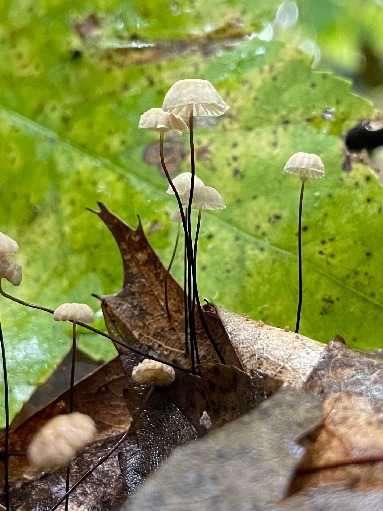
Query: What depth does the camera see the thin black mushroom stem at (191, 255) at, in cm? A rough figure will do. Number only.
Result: 10
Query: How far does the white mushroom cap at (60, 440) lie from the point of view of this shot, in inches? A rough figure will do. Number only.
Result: 3
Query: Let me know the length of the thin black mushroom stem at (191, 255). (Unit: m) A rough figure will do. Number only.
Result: 0.03
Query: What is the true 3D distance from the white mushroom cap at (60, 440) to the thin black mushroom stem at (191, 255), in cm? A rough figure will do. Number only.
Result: 3
